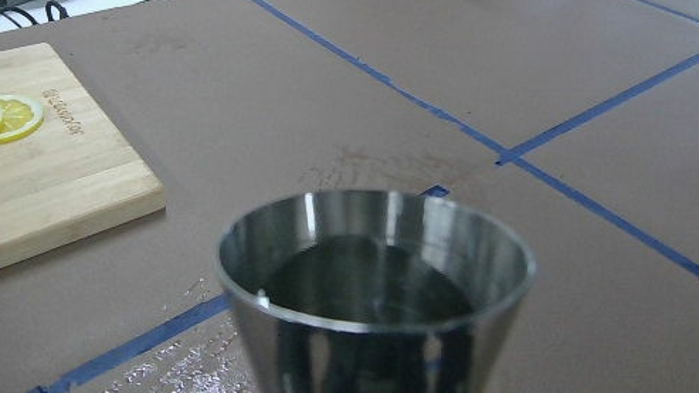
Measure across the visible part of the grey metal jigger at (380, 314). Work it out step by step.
Physical size ~ 3.9 cm
Edges: (233, 314), (513, 314)
Size in the image = 513 - 233 = 280 px
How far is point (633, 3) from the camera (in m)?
0.777
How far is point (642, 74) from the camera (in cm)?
61.8
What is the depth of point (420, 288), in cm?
10.7
